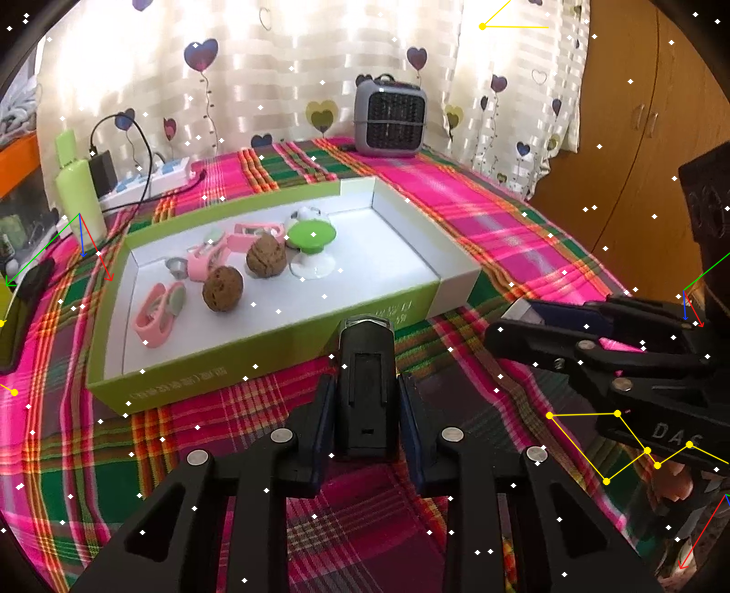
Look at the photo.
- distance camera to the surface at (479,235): 10.4in
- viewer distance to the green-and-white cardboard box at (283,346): 5.2in
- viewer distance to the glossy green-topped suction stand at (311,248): 7.2in
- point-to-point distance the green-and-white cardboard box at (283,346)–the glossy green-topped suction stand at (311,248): 3.1in
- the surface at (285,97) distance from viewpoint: 16.3in
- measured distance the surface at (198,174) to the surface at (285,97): 9.5in
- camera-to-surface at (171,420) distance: 4.6in
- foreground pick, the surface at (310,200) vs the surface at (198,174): the surface at (310,200)
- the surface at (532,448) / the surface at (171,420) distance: 6.4in
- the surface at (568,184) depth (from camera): 28.6in
